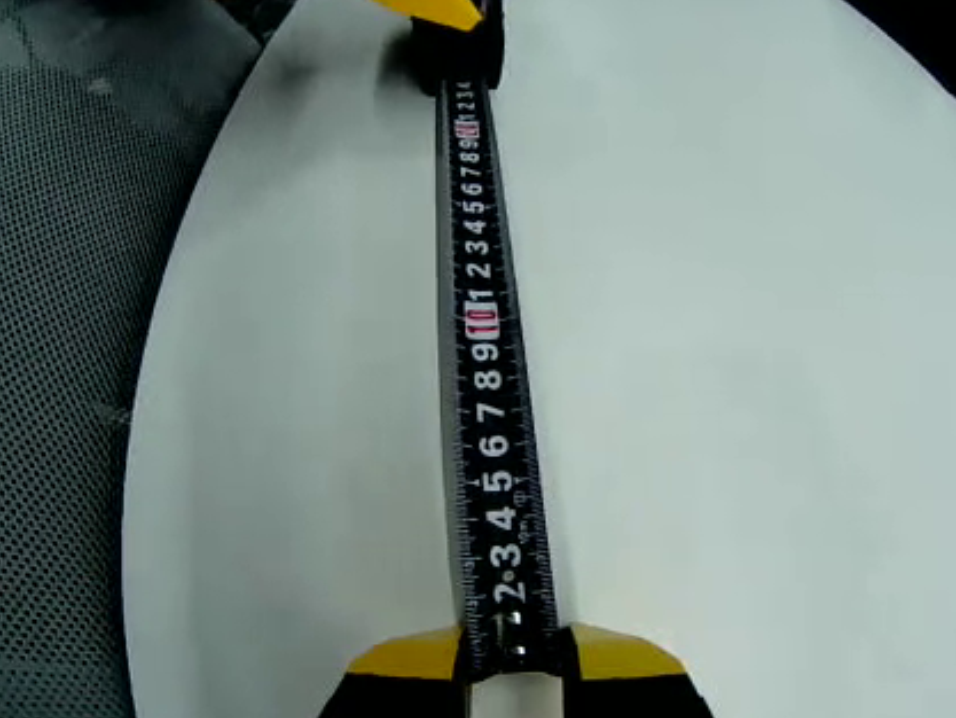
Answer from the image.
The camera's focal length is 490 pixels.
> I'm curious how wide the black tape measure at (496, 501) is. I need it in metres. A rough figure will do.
The black tape measure at (496, 501): about 0.02 metres.
